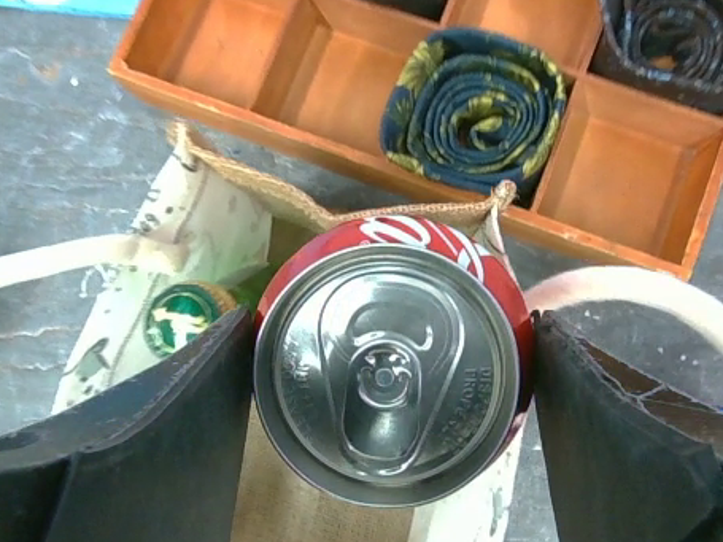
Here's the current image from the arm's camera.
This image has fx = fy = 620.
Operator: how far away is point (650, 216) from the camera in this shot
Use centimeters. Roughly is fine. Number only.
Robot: 36
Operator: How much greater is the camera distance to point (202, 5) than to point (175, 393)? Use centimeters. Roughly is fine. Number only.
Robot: 31
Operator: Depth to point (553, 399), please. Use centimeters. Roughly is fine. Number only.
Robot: 12
